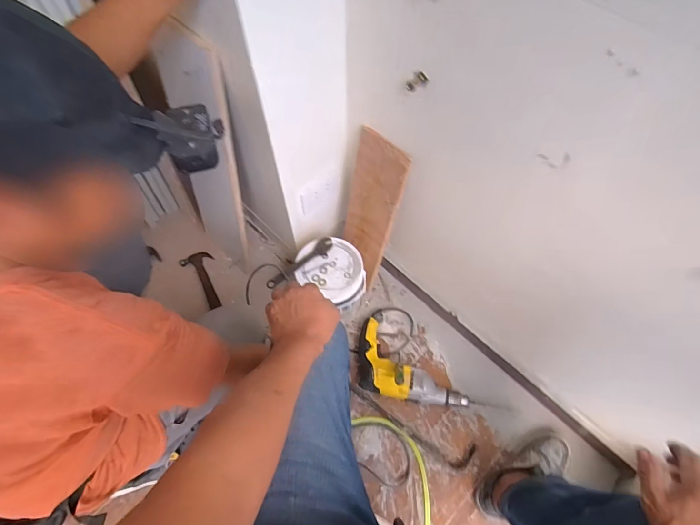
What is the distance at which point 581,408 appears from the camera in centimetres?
81.6

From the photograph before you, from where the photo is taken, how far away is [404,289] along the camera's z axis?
3.567ft

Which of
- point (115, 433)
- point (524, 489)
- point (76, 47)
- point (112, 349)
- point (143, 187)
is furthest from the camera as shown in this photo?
point (143, 187)

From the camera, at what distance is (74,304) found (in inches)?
15.45

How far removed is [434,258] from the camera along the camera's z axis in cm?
101.5

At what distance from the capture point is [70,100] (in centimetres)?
31.2

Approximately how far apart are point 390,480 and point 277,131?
82.7cm

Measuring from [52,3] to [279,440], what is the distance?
0.939m

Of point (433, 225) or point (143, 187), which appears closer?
point (433, 225)

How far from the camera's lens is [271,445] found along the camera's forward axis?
0.336 m

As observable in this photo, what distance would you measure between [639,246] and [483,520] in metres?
0.680

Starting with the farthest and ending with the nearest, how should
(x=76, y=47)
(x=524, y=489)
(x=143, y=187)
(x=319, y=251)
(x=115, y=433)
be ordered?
(x=143, y=187) → (x=319, y=251) → (x=524, y=489) → (x=115, y=433) → (x=76, y=47)

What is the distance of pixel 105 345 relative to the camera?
16.41 inches

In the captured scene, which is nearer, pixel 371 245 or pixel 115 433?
pixel 115 433

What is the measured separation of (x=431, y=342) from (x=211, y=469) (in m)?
0.837

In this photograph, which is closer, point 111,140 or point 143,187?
point 111,140

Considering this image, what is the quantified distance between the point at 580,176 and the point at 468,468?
708 millimetres

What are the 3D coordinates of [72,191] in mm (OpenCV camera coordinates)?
(-270, -69, 356)

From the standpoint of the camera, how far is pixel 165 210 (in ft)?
3.920

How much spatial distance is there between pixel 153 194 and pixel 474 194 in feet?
3.120

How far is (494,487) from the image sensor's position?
81.4 centimetres

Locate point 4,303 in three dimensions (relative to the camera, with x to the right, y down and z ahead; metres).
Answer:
(-0.341, 0.041, 0.361)

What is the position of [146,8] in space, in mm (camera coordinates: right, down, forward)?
(-273, -342, 492)
